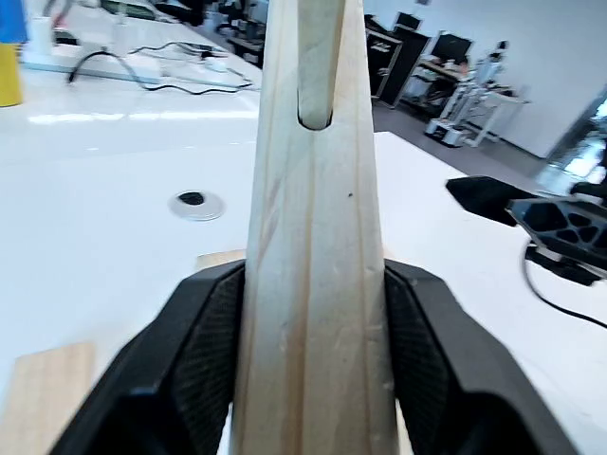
Prompt: Checking: how far is point (310,147) from my camera right now?
Response: 3.5 inches.

Prompt: Checking: how far is point (373,423) from my camera right now?
Response: 2.7 inches.

Prompt: Checking: how far is point (327,203) from my camera right now?
Response: 3.4 inches.

